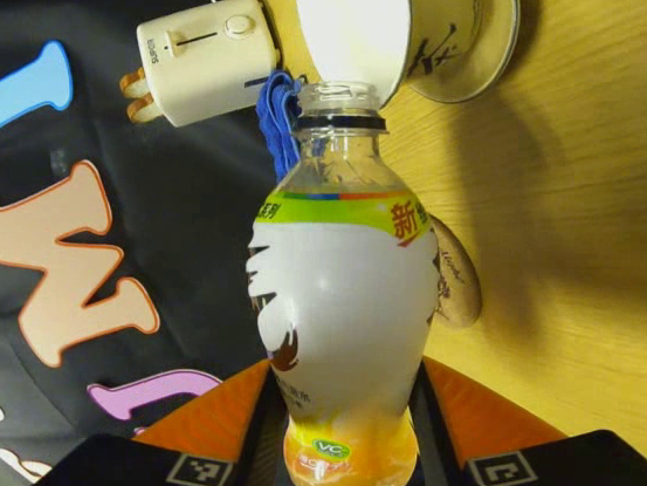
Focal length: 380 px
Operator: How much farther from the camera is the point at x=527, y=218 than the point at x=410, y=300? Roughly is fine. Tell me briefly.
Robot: Approximately 42 mm.
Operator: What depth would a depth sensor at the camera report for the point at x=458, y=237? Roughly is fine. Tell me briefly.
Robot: I'd say 195 mm.
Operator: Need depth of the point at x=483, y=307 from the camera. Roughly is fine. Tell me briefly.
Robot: Its depth is about 197 mm.
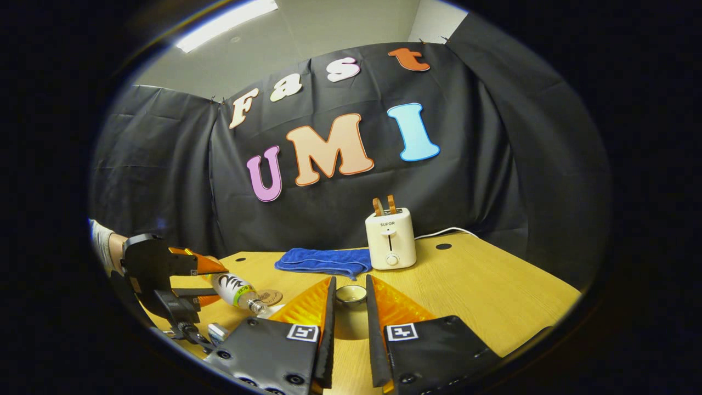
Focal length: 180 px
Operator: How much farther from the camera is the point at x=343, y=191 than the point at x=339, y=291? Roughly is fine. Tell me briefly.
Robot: Approximately 669 mm.
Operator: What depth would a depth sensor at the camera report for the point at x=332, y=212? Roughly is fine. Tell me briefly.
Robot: I'd say 820 mm.
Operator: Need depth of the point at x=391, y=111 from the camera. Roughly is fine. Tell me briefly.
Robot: Its depth is about 732 mm.
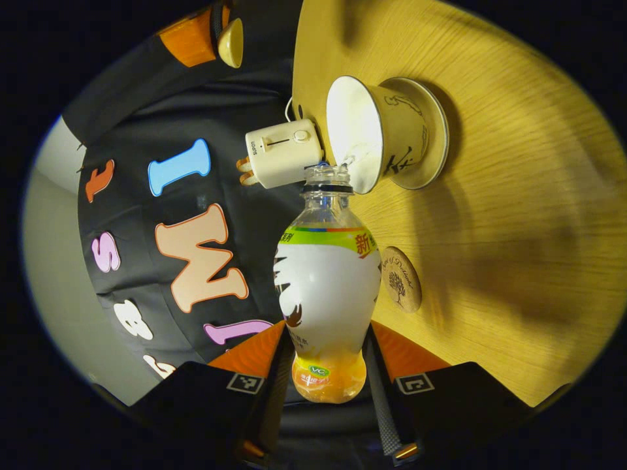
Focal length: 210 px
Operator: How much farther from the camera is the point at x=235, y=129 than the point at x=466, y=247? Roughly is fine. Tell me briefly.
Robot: Approximately 569 mm.
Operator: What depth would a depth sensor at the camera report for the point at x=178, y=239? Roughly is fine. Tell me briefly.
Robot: I'd say 652 mm.
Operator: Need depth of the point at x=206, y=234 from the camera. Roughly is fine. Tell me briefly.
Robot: Its depth is about 661 mm.
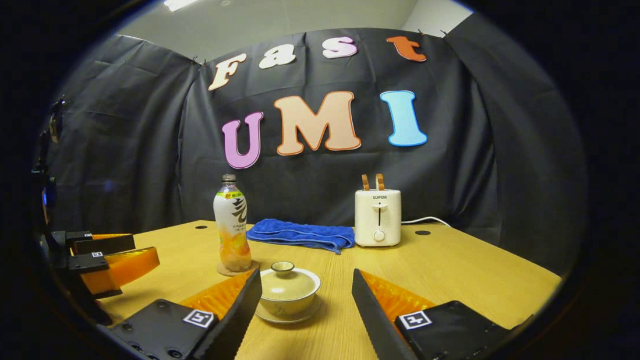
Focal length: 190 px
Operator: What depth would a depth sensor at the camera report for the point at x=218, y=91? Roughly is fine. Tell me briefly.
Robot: I'd say 1042 mm.
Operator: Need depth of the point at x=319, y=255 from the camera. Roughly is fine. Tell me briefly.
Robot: Its depth is about 419 mm.
